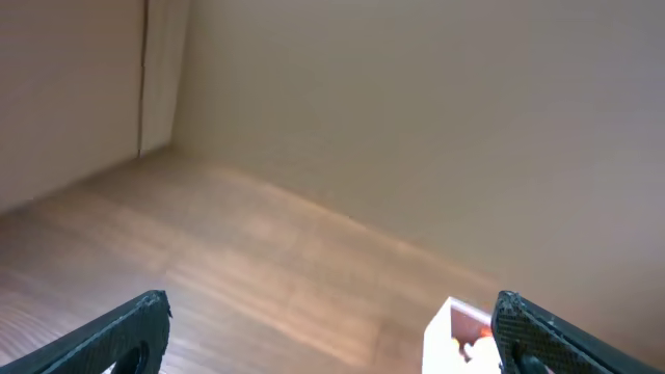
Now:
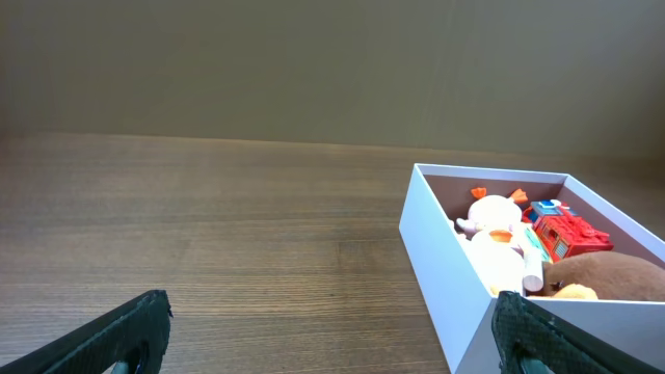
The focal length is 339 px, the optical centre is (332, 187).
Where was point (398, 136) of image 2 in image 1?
[453, 256]
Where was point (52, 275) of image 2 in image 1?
[224, 281]
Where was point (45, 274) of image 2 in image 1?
[221, 279]
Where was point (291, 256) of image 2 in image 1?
[349, 323]
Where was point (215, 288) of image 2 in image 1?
[303, 326]
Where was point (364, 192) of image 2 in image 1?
[410, 294]
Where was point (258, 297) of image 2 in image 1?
[324, 343]
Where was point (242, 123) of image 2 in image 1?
[345, 206]
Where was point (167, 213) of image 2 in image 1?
[285, 262]
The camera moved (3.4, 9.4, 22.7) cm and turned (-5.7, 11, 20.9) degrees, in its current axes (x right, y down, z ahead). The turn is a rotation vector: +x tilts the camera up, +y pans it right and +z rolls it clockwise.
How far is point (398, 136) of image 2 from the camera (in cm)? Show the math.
Same point in image 1: (453, 256)
Lens distortion: small
Corrected for the turn = (453, 256) rotated by (5.7, -11, -20.9) degrees = (394, 186)
Disparity in y = 186 - 136 = 50 px
Pixels from centre = 186 - 187 = -1 px
Depth = (focal length × move down - pixels from centre × move ahead) / disparity = (339 × 9.4 - (-1) × 22.7) / 50 = (3186.6 - (-22.7)) / 50 = 3209.3 / 50 = 64.2 cm
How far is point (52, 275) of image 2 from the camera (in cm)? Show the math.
Same point in image 1: (224, 281)
Lens distortion: small
Corrected for the turn = (224, 281) rotated by (5.7, -11, -20.9) degrees = (191, 297)
Disparity in x = 191 - 52 = 139 px
Pixels from centre = 191 - 332 = -141 px
Depth = (focal length × move right - pixels from centre × move ahead) / disparity = (339 × 3.4 - (-141) × 22.7) / 139 = (1152.6 - (-3200.7)) / 139 = 4353.3 / 139 = 31.3 cm
